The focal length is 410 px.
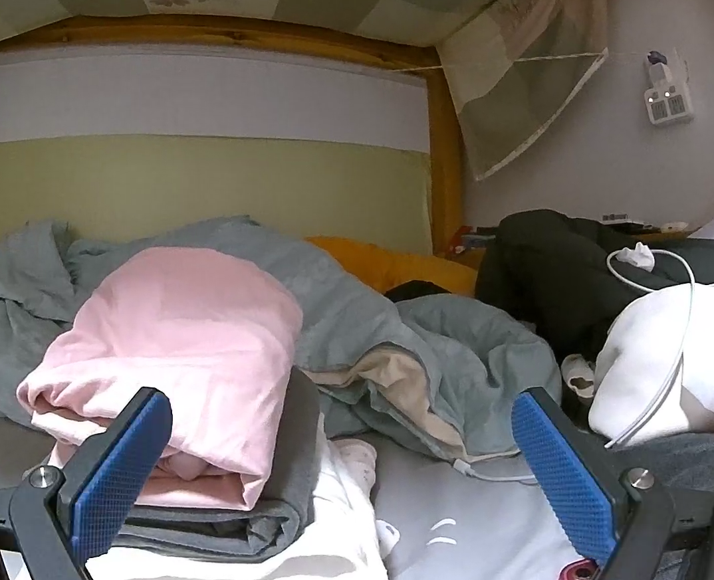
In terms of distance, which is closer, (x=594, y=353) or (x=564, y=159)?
(x=594, y=353)

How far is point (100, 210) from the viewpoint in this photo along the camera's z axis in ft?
2.868

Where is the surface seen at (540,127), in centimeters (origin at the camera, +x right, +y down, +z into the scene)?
(40.1, -34.6, 77.0)

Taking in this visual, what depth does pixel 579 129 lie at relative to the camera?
2.394 feet

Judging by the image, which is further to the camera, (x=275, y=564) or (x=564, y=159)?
(x=564, y=159)

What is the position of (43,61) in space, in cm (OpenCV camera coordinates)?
(-89.4, -64.4, 76.9)

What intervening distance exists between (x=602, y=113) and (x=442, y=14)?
509 millimetres

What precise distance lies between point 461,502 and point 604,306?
0.844ft

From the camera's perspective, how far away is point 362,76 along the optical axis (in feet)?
3.703

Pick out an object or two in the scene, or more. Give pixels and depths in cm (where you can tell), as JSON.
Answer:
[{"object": "white charging cable", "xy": [692, 311]}, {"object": "black garment", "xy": [556, 261], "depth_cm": 47.7}, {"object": "pink garment", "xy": [185, 347], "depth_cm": 18.9}]

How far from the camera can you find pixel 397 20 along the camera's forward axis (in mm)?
924

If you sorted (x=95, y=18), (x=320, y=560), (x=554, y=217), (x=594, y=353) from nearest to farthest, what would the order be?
(x=320, y=560)
(x=594, y=353)
(x=554, y=217)
(x=95, y=18)

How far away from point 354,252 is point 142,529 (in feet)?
2.817

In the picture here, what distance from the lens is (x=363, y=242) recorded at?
114.5cm

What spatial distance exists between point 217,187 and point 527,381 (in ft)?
2.879

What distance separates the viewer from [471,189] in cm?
111.3

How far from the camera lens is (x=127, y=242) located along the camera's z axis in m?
0.902

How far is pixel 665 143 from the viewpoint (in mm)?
548
